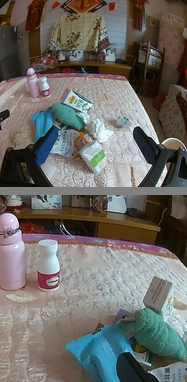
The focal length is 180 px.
estimated depth of the point at (96, 338) (centimetres) ... 24.6
the point at (74, 366) camera depth (centimetres) ... 25.0
point-to-point distance the point at (19, 309)–the point at (74, 366) (centimetres) ... 15.7
estimated 3D distance, the point at (74, 254) to the point at (166, 211) (centimetres) ... 140.3
Euclidean distance the point at (150, 210) to the point at (10, 308) (centimetres) ... 170.0
